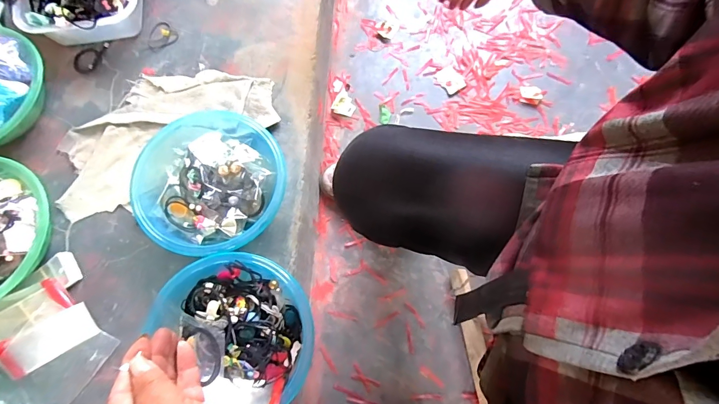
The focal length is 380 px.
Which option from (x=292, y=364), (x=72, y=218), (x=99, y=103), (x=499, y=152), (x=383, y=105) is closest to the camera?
(x=499, y=152)

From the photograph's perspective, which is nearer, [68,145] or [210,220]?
[210,220]

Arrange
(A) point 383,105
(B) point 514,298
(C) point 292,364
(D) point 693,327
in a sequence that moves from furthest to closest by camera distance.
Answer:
(A) point 383,105 → (C) point 292,364 → (B) point 514,298 → (D) point 693,327

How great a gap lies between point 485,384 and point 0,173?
29.18 inches

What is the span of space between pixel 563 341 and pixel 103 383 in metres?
0.619

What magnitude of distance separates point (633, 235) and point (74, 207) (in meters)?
0.747

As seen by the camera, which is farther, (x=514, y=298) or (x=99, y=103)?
(x=99, y=103)

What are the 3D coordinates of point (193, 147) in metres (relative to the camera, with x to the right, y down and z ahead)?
(-0.263, -0.087, 0.605)

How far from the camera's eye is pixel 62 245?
60.9 cm

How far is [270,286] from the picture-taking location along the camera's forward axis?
54.7 centimetres

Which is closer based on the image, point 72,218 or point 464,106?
point 72,218

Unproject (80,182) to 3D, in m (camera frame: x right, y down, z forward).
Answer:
(-0.469, -0.033, 0.641)

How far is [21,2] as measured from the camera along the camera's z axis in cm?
67.1

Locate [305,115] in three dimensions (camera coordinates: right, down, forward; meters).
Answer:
(-0.097, -0.157, 0.688)

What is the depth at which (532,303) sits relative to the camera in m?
0.236

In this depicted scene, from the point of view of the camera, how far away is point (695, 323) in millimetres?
160

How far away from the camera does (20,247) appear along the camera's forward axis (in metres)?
0.554

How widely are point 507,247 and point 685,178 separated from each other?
188 mm

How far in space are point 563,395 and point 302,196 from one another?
495 mm

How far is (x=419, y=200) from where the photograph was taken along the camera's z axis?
0.369 m

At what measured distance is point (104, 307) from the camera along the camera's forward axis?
1.897ft

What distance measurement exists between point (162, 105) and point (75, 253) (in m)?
0.284

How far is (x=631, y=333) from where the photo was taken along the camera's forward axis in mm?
180
